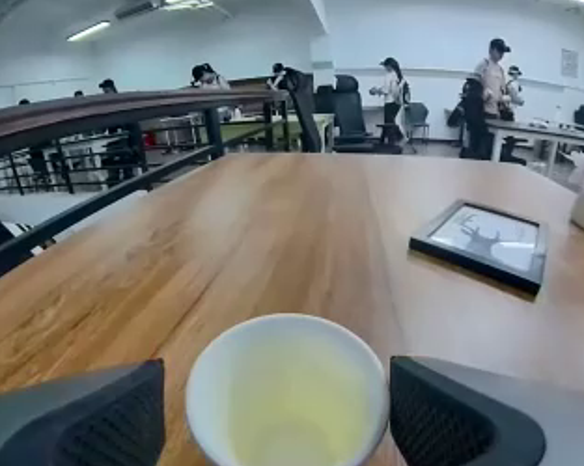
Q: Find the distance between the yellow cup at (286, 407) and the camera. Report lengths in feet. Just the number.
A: 0.3
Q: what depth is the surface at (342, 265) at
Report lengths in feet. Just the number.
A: 1.0
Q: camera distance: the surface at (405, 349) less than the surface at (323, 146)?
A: Yes.
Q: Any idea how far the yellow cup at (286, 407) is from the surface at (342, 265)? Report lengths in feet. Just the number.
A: 0.7
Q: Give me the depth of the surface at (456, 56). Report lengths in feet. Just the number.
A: 13.9
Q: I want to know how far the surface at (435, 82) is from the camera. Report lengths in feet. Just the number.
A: 15.0
